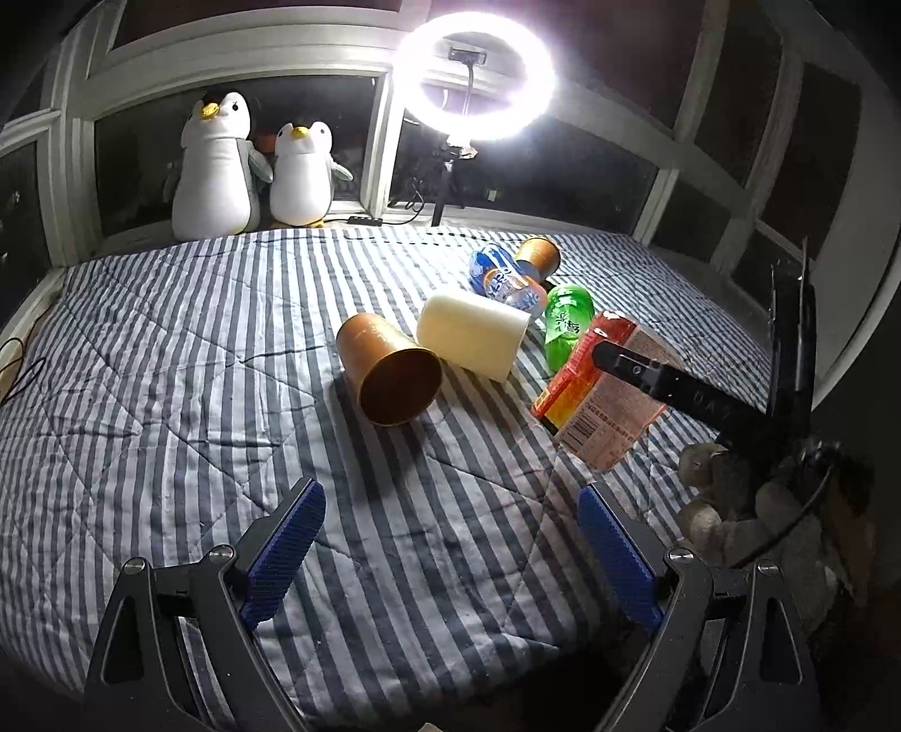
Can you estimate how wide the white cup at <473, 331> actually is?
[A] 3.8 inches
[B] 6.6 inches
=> A
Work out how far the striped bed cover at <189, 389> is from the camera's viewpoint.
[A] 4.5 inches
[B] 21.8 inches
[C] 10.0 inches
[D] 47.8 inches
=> C
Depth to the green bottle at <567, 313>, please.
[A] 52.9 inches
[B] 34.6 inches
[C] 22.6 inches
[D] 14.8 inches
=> D
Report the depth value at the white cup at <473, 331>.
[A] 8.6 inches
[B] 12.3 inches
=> B
